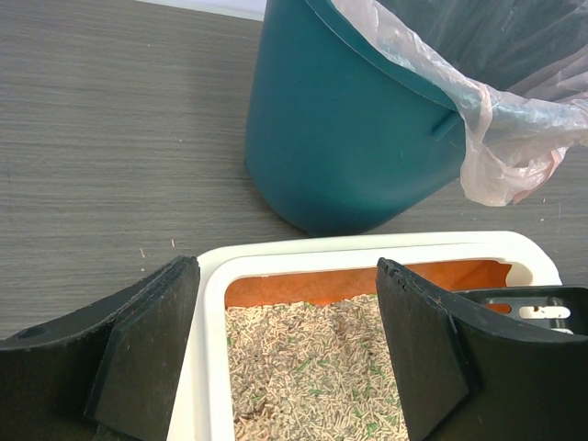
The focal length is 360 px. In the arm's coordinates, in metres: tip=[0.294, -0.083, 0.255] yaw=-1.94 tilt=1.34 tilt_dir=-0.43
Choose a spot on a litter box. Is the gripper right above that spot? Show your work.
Litter box: at (319, 271)
Spot straight below the gripper: (226, 340)
Gap right in the picture: about 0.051 m
Gap up in the picture: about 0.035 m
Picture right, in the arm's axes = (cos(yaw), sin(yaw)) = (cos(-1.94), sin(-1.94)) = (-0.361, -0.933)
Picture up, in the arm's axes = (-sin(yaw), cos(yaw)) = (0.933, -0.361)
Move = gap right * picture right + gap up * picture up = 0.051 * (-0.361, -0.933) + 0.035 * (0.933, -0.361) = (0.014, -0.060) m
Goal = tip + move = (0.294, -0.083) + (0.014, -0.060) = (0.308, -0.143) m
Distance to move = sqrt(0.014^2 + (-0.060)^2) = 0.062 m
Lined up (within 0.02 m)? 0.062 >= 0.02, so no
